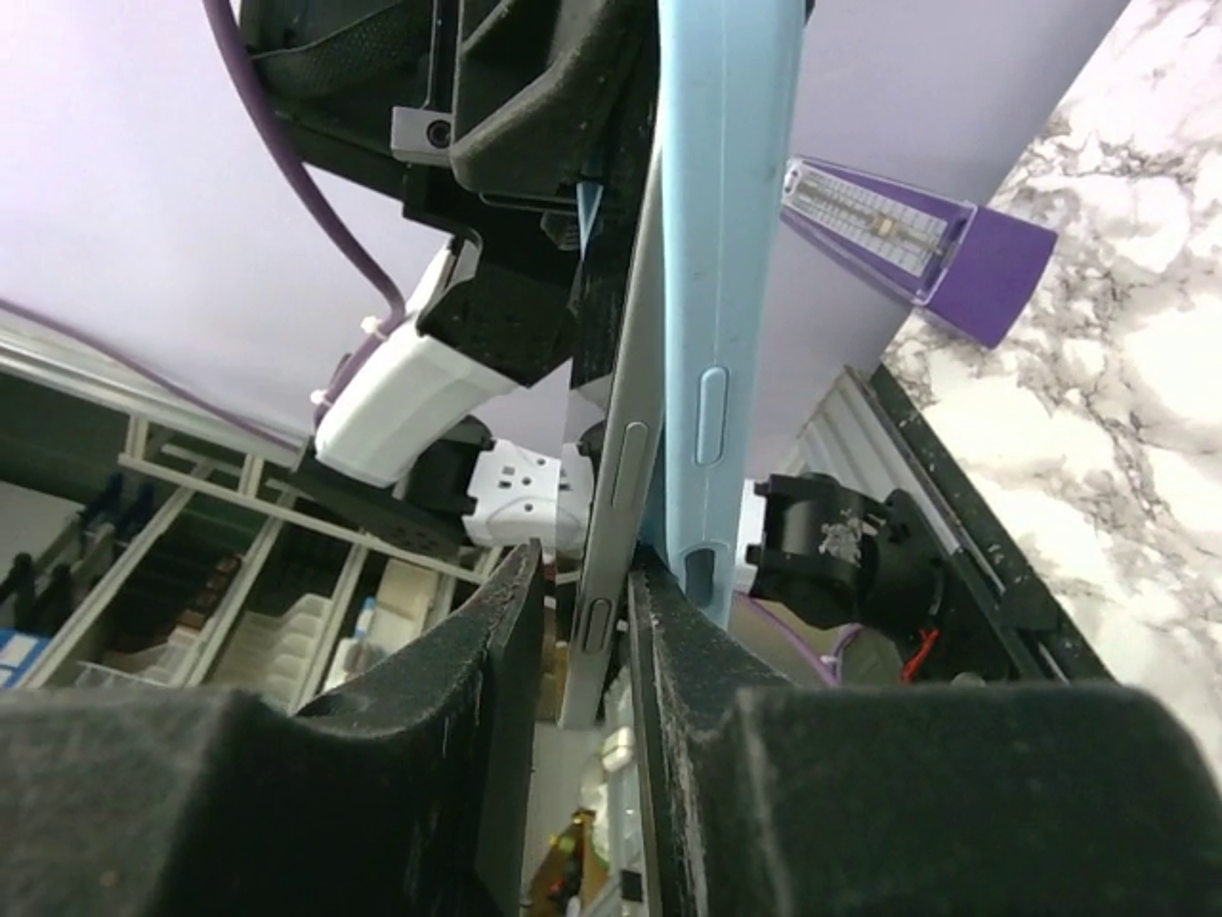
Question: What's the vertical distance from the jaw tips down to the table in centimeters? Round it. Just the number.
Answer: 33

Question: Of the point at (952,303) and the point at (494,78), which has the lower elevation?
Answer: point at (952,303)

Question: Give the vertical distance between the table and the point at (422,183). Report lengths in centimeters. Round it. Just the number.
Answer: 40

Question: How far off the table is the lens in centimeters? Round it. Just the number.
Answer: 37

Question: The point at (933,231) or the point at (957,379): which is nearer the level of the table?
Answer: point at (957,379)

